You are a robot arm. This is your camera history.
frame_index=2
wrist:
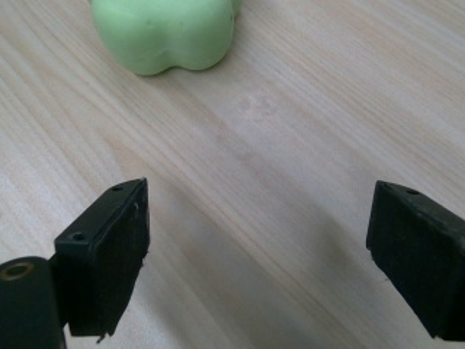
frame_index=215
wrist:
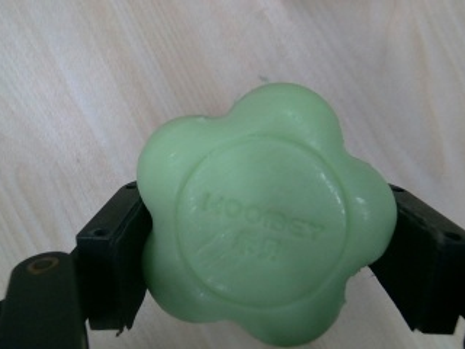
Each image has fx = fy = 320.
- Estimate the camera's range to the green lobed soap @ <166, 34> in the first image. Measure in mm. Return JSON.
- {"estimate_mm": 114}
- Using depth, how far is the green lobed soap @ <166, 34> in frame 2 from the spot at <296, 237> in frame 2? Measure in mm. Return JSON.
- {"estimate_mm": 89}
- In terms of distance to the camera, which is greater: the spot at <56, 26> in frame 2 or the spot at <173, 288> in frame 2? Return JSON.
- {"estimate": "spot at <56, 26> in frame 2"}
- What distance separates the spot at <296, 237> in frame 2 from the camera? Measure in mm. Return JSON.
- {"estimate_mm": 120}
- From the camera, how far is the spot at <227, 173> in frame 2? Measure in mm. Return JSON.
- {"estimate_mm": 127}
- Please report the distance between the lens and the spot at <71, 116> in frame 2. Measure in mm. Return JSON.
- {"estimate_mm": 135}
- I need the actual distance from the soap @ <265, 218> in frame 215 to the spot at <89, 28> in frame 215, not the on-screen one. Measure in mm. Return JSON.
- {"estimate_mm": 120}
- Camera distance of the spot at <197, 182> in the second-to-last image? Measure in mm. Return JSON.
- {"estimate_mm": 126}
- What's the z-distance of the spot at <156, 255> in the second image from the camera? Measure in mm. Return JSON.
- {"estimate_mm": 75}
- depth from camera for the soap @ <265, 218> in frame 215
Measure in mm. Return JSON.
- {"estimate_mm": 69}
